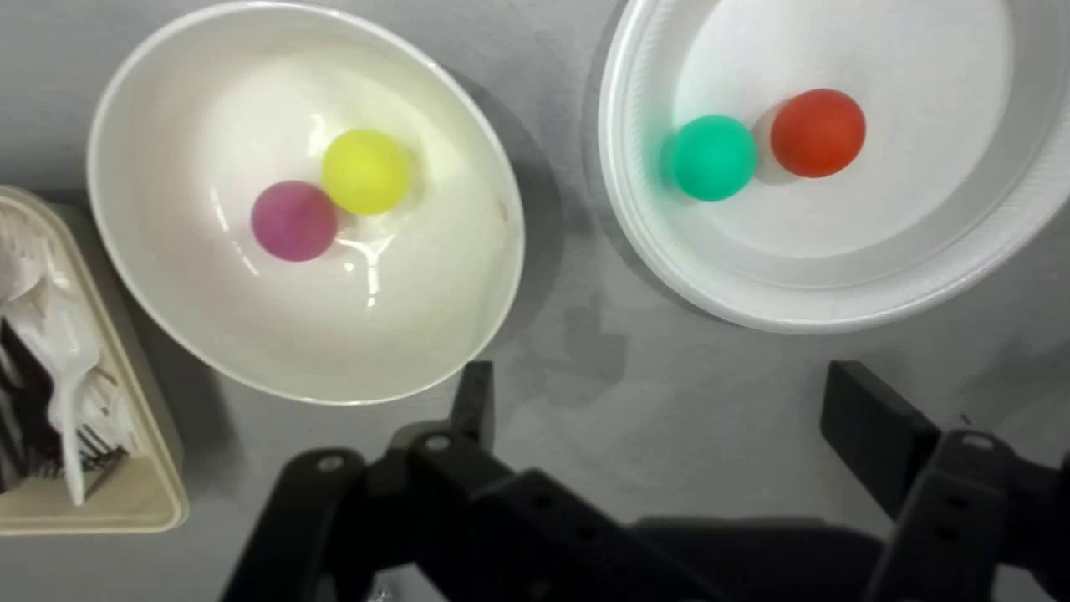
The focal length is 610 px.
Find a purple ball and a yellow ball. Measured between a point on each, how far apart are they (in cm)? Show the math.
Purple ball: at (293, 221), depth ≈ 29.7 cm
Yellow ball: at (365, 172), depth ≈ 27.3 cm
Gap in the image plane ≈ 4.6 cm
Depth gap = 29.7 - 27.3 = 2.4 cm
Distance = √(gap in the image plane² + depth gap²) = √(4.6² + 2.4²) = 5.2 cm
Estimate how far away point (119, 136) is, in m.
0.255
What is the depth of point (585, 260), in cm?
34.3
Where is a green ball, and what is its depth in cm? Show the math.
Pixel: (715, 159)
Edges: (661, 158), (756, 158)
Size in the image = 756 - 661 = 95 px
Physical size ≈ 4.5 cm
Depth = focal length · physical size / size in the image = 610 · 4.5 / 95 = 28.9 cm
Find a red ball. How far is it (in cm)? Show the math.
Pixel: (818, 134)
Edges: (817, 89), (817, 178)
Size in the image = 178 - 89 = 89 px
Physical size ≈ 3.9 cm
Depth = focal length · physical size / size in the image = 610 · 3.9 / 89 = 26.7 cm
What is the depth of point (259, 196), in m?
0.298
